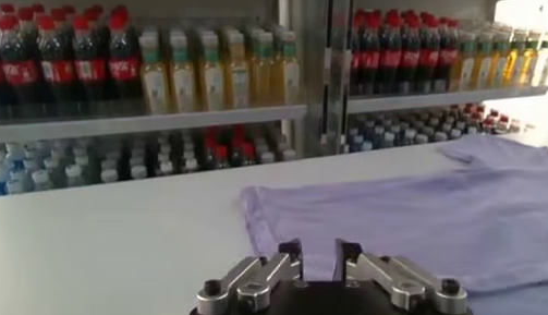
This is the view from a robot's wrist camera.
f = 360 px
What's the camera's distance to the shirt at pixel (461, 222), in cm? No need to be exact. ~38 cm
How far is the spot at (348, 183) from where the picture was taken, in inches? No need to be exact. ~18 in
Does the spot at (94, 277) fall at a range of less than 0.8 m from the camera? yes
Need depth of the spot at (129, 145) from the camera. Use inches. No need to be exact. ~46 in
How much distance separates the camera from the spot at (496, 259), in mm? ~325 mm
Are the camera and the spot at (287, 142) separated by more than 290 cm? no
